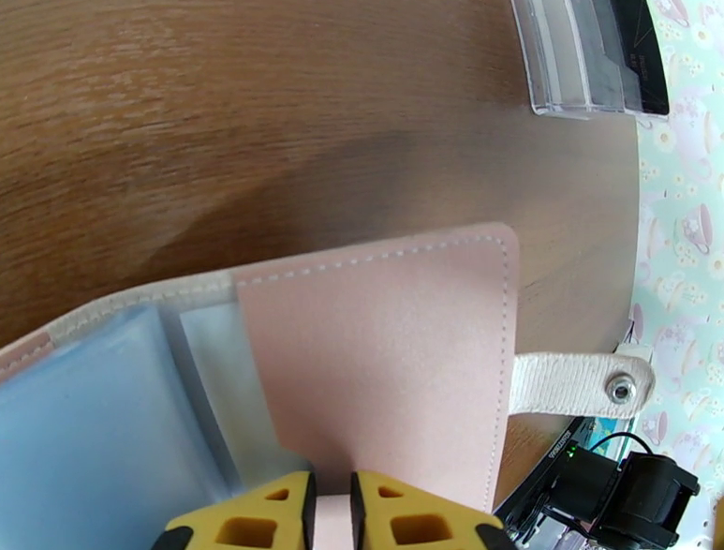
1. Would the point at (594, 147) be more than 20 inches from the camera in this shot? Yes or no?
no
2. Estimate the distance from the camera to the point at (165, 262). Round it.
~3 inches
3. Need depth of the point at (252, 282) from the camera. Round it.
~3 inches
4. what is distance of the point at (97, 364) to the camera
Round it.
~2 inches
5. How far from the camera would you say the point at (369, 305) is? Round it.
~3 inches
